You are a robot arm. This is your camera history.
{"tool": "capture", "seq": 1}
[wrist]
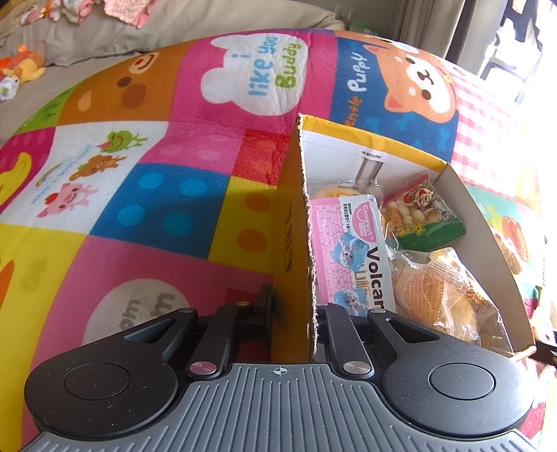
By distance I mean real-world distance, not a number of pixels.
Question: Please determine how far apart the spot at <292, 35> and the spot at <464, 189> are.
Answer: Straight line: 29.9 cm.

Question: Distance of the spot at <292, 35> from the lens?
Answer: The spot at <292, 35> sits about 29.2 cm away.

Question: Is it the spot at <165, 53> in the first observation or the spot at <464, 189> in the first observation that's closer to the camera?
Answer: I'd say the spot at <464, 189> in the first observation.

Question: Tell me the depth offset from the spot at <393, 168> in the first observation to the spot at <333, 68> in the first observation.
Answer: Something like 6.3 cm.

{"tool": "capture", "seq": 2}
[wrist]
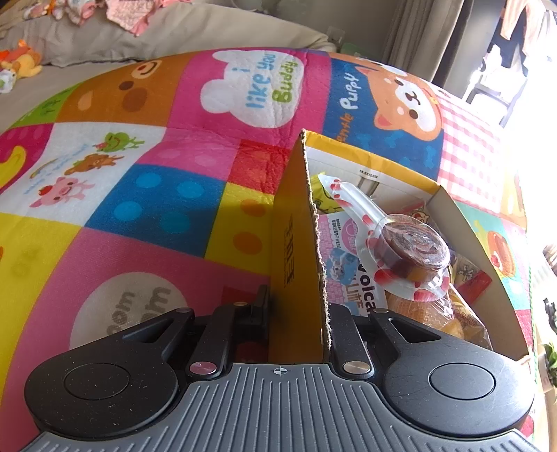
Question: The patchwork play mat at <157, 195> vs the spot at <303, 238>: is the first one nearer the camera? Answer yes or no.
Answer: No.

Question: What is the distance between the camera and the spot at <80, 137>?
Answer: 25.7 cm, roughly.

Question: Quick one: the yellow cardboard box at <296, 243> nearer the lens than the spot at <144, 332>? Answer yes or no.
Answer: No.

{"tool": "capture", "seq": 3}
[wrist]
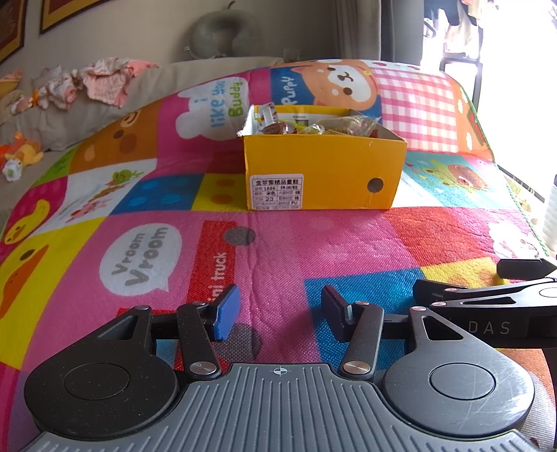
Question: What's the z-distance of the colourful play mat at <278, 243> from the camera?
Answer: It's roughly 21.4 cm from the lens.

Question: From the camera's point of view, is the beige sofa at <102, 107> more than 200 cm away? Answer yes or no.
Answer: No.

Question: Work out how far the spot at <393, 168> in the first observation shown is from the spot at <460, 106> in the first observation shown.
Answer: ~23.2 cm

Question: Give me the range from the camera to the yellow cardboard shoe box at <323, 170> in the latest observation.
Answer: 23.7 cm.

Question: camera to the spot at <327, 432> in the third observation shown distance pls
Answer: Maybe 4.1 cm.

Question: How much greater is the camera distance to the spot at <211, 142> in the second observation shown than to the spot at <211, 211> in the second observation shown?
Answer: 8.1 cm behind.

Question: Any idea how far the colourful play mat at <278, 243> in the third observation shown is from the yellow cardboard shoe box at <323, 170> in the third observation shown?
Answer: approx 8.2 cm

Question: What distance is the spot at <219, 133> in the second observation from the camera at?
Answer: The spot at <219, 133> in the second observation sits about 30.6 cm away.

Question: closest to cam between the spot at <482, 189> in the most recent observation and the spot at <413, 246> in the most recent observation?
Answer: The spot at <413, 246> in the most recent observation is closest.

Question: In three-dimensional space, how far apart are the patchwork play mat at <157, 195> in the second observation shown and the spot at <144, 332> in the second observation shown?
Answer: Best guess: 15.8 cm.

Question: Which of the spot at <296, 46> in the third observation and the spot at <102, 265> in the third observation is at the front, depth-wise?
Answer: That would be the spot at <102, 265> in the third observation.

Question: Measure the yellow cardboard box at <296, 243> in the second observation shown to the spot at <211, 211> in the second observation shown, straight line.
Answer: Around 11.2 cm.

